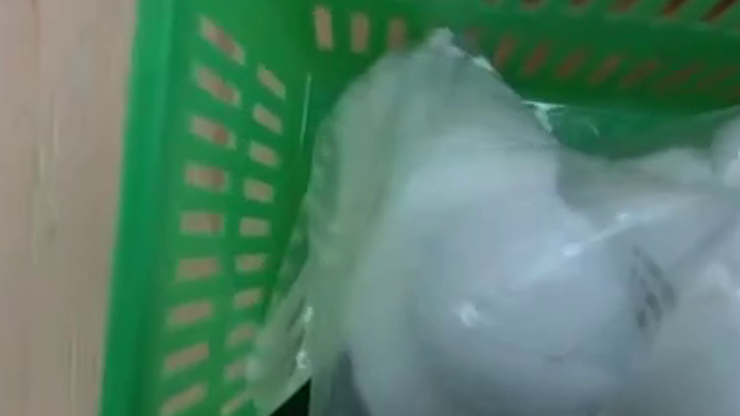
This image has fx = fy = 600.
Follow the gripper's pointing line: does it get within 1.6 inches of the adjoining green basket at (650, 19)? nope
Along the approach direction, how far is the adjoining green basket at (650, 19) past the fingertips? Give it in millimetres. 7
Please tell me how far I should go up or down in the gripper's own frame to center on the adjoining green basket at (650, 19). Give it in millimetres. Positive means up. 58
